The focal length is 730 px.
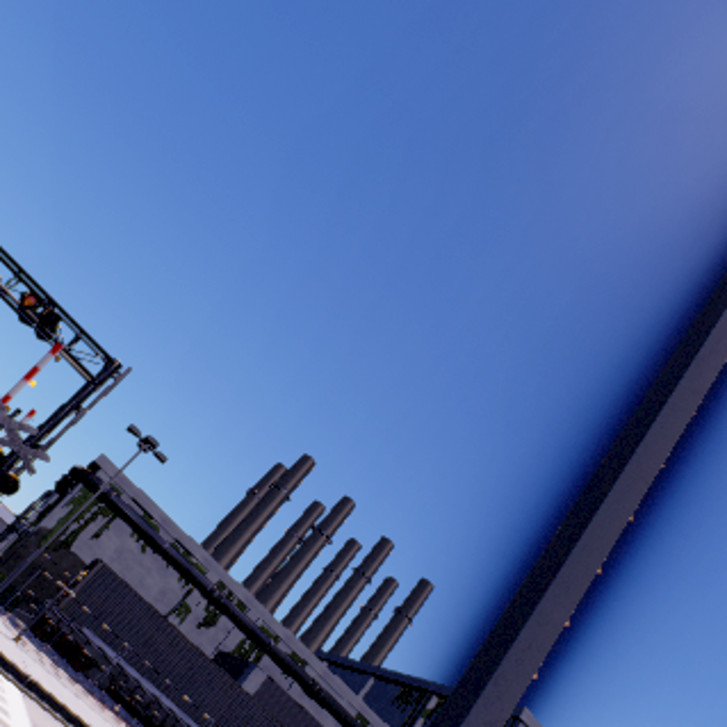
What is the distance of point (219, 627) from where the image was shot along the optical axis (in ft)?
157

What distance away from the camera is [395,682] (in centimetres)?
5883

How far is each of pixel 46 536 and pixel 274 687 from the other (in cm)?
1706

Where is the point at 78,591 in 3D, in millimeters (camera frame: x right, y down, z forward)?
(-11793, 9570, 28506)

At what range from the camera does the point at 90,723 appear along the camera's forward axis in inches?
569

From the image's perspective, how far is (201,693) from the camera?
2969 cm

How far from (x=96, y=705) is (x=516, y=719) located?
31.7 metres

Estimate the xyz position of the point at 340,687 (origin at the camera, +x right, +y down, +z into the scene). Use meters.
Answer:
(-1.70, 23.70, 50.03)

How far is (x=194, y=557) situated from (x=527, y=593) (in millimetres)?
47881

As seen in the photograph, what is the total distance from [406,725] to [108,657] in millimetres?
32634

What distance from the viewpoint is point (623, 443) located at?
364cm

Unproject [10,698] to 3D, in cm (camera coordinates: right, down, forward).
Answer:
(-602, 575, 1144)

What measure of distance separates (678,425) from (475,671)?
163 centimetres

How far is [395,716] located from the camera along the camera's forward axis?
55865mm

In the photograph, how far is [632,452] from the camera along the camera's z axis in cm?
352

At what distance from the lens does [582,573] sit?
319cm

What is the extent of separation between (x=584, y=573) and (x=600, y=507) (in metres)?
0.32

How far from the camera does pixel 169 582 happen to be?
47.2 m
